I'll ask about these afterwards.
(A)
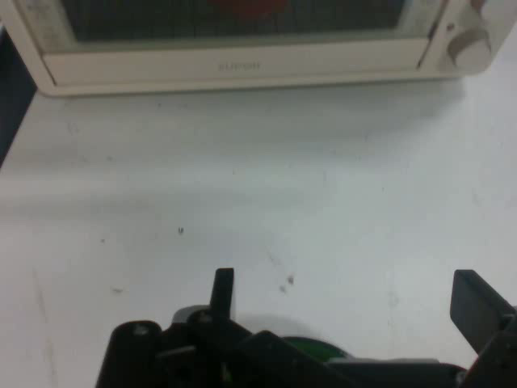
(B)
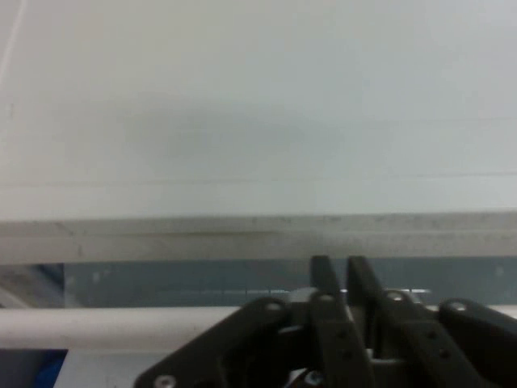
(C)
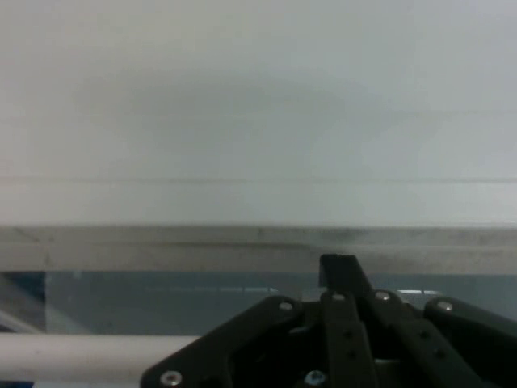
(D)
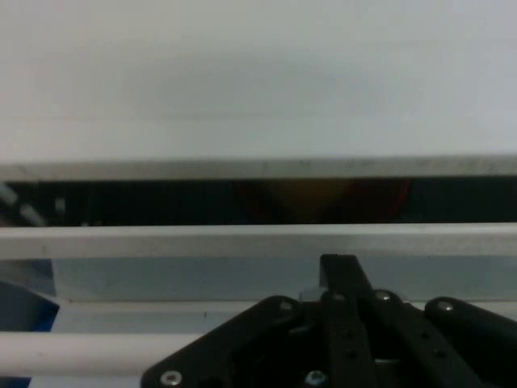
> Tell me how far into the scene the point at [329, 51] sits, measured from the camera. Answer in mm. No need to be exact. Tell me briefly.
Approximately 207 millimeters.
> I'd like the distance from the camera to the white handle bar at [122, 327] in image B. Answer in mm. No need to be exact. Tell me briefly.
The camera is 233 millimeters from the white handle bar at [122, 327] in image B.
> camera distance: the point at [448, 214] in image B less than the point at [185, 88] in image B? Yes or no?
Yes.
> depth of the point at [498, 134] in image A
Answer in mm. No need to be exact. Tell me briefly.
Close to 553 millimeters.
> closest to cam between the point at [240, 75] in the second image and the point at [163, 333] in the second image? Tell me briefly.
The point at [163, 333] in the second image, it seems.
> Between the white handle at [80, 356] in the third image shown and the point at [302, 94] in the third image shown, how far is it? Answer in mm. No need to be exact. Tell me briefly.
I'd say 142 millimeters.
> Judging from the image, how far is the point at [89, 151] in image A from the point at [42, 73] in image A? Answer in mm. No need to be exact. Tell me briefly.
91 millimeters
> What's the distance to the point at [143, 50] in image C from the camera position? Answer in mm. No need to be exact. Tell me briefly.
Roughly 236 millimeters from the viewpoint.
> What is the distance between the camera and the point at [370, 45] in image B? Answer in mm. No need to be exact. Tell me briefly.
The point at [370, 45] in image B sits about 283 millimeters away.
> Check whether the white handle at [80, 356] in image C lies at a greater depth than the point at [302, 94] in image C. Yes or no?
No.
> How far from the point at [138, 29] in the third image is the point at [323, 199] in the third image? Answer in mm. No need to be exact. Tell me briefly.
About 128 millimeters.
